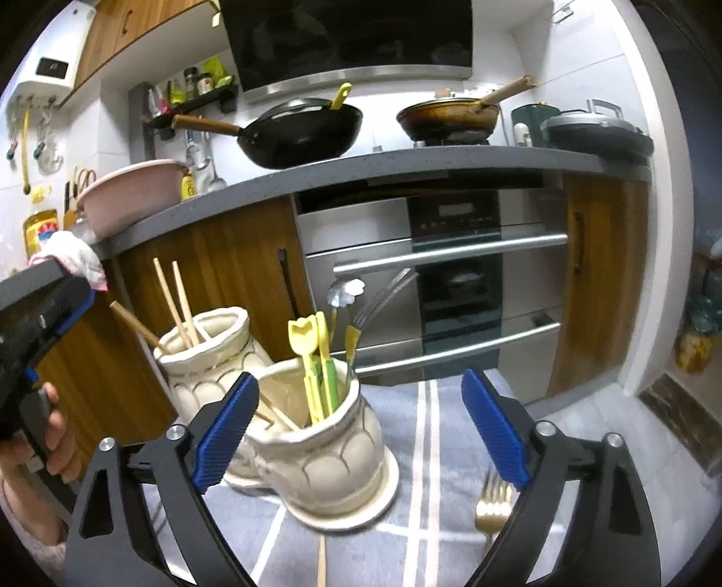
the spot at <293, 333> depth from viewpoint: 19 centimeters
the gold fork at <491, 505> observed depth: 15 centimeters
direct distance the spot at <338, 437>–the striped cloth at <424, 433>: 14 centimeters
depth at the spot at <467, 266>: 52 centimeters
